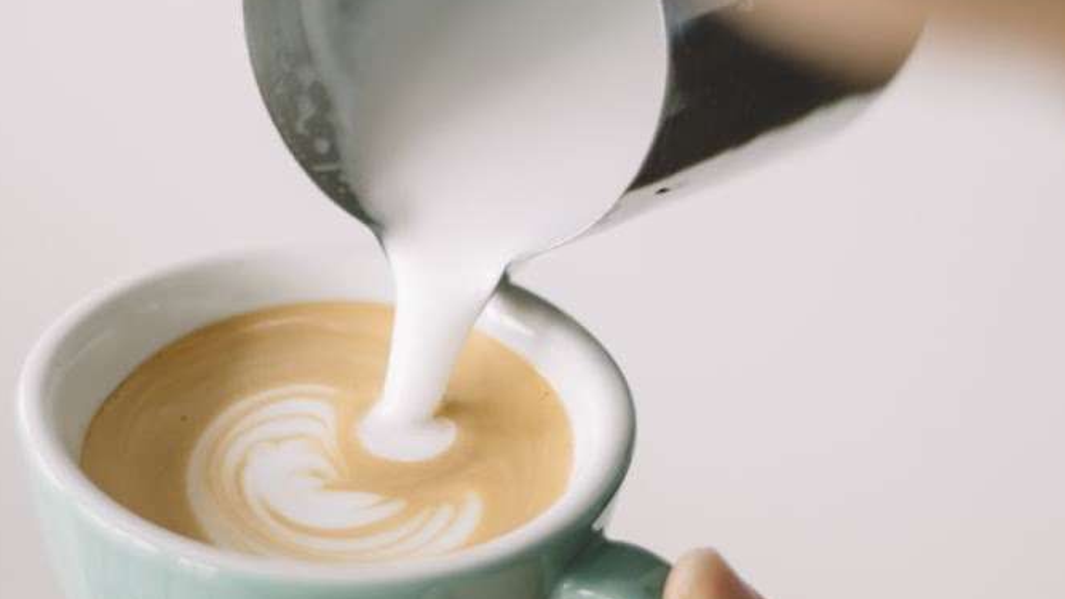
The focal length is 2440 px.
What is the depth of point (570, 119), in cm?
40.9
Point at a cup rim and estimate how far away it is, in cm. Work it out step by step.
Pixel: (283, 567)
Opposite edges: (18, 419), (631, 449)
Apparent size = √((631 − 18)² + (449 − 419)²) = 614 px
True size ≈ 9.7 cm
Distance from the camera = focal length × true size ÷ apparent size = 2440 × 9.7 ÷ 614 = 38.5 cm
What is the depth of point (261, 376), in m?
0.447
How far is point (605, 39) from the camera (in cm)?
40.5
